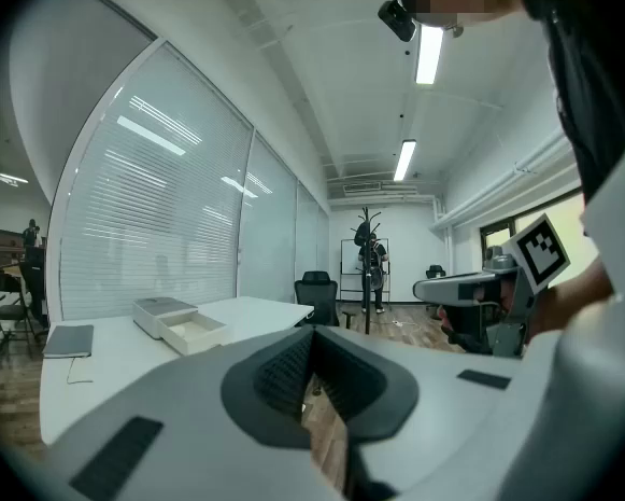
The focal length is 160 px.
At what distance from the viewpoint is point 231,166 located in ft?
3.553

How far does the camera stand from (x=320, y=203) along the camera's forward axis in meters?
3.267

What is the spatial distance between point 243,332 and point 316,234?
2595 mm

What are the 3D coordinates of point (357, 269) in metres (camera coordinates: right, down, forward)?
(1.057, 0.458, 3.717)

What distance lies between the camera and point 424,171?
10.270ft

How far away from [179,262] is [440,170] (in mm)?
4744

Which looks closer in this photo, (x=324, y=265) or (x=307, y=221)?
(x=307, y=221)

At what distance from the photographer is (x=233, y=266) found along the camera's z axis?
1.144 metres

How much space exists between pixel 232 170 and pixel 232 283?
0.868 meters

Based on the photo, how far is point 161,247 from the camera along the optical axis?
2.121ft

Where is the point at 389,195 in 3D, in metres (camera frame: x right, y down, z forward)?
(1.803, -1.266, 3.444)

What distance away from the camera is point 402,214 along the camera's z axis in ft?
11.769

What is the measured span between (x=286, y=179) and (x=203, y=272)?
1.505 meters

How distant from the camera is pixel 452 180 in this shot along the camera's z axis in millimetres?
2811

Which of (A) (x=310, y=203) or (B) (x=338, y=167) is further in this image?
(B) (x=338, y=167)

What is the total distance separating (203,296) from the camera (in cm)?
88.3

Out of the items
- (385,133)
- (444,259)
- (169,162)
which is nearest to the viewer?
(169,162)

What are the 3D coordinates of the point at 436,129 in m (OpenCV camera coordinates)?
(2.116, -2.027, 1.954)

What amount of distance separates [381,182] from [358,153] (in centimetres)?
88.2

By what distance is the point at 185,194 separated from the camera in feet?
2.495

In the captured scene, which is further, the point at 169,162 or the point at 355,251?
the point at 355,251

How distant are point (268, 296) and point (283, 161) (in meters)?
1.591

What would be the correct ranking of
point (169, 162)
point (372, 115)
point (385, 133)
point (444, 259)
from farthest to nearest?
point (444, 259)
point (385, 133)
point (372, 115)
point (169, 162)
